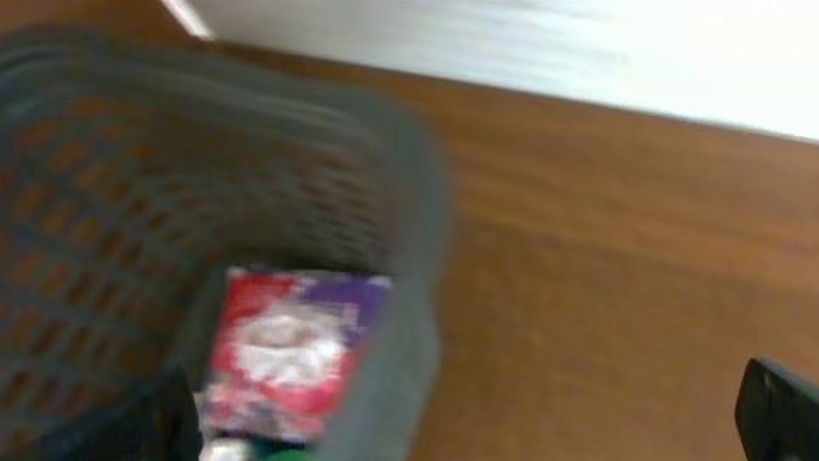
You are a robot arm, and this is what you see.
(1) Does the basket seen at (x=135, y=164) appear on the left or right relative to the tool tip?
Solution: Left
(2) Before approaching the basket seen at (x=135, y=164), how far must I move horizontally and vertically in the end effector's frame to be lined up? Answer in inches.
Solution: Left by 9.2 in, down by 2.9 in
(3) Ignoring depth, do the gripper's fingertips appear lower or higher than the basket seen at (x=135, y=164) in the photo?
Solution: Lower
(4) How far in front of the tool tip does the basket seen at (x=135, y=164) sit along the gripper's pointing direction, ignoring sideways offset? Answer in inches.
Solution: Around 11.1 in
